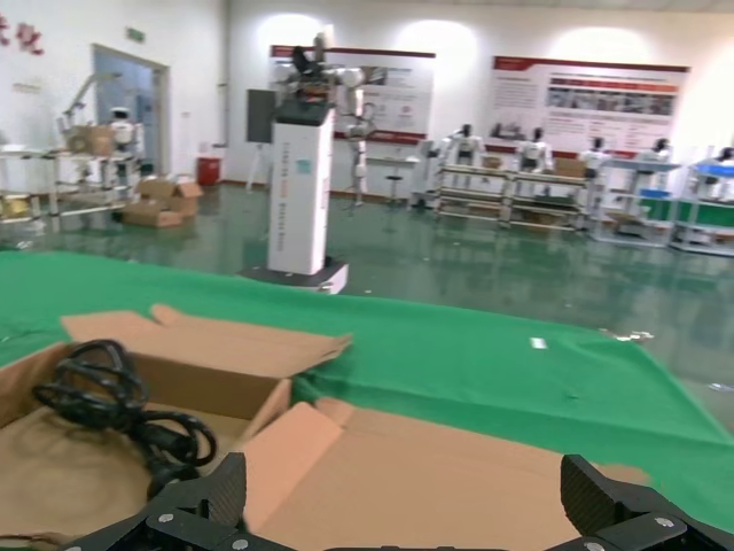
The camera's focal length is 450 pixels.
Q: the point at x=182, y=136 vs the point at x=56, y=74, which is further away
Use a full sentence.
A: Between the point at x=182, y=136 and the point at x=56, y=74, the object deeper in the scene is the point at x=182, y=136.
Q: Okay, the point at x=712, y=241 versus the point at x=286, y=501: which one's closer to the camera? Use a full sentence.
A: Looking at the point at x=712, y=241 and the point at x=286, y=501, what sits nearer the lens is the point at x=286, y=501.
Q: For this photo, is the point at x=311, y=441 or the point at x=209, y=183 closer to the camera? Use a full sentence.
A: Comparing how far the point at x=311, y=441 and the point at x=209, y=183 are from the camera, the nearer is the point at x=311, y=441.
